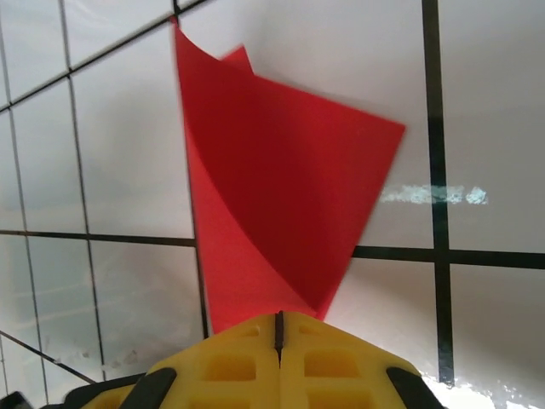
Report the point-to-point distance between the surface at (x=22, y=322) and the surface at (x=159, y=56). (Unit: millimetres) A rough figure will do. Answer: approximately 275 mm
Checking: how far is the paper near (x=272, y=196) from my camera right now? (Unit: millimetres) A rough figure will do. Answer: approximately 113 mm
Distance of the surface at (x=159, y=56) from the lens? (Unit: millimetres) A rough figure will do. Answer: approximately 153 mm
